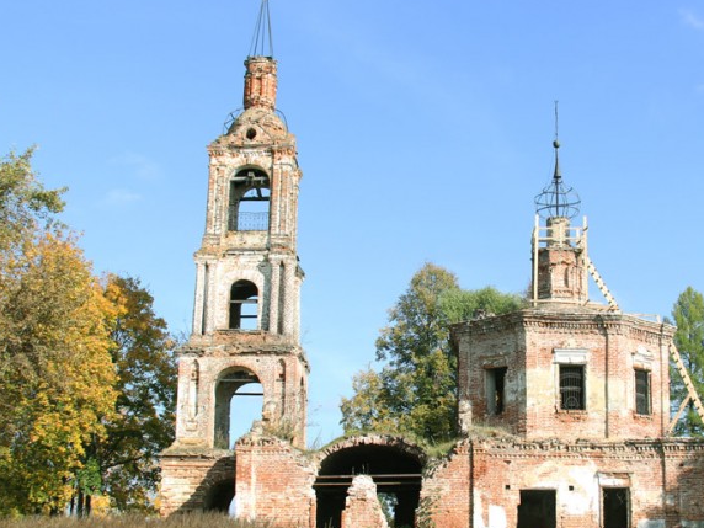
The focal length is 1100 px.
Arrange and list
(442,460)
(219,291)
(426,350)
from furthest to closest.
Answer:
(426,350), (219,291), (442,460)

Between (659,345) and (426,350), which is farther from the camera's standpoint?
(426,350)

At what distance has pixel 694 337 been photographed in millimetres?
44031

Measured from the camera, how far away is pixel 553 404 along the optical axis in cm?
2975

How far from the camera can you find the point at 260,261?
33.6 metres

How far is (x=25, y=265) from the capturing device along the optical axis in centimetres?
2864

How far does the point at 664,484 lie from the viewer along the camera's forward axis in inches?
1134

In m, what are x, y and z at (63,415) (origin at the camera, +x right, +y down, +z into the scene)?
(-8.40, 4.42, 32.37)

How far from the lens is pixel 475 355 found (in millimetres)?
31403

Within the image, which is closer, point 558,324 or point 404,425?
point 558,324

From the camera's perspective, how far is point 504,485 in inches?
1124

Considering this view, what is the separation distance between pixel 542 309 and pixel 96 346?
44.3ft

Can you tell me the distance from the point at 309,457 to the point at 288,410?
2.89 m

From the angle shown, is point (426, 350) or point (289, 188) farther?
point (426, 350)

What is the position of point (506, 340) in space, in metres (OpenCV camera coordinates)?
(4.36, 2.16, 30.80)

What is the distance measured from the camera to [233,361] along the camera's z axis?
32.4 meters

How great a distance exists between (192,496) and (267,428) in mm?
3161

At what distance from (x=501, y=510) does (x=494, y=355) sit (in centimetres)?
469

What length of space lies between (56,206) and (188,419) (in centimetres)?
796

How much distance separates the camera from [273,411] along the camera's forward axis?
3162cm

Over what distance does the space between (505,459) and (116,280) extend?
641 inches

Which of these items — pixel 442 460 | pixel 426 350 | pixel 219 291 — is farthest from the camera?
pixel 426 350

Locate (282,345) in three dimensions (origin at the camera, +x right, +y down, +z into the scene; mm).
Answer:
(-2046, 2400, 32471)
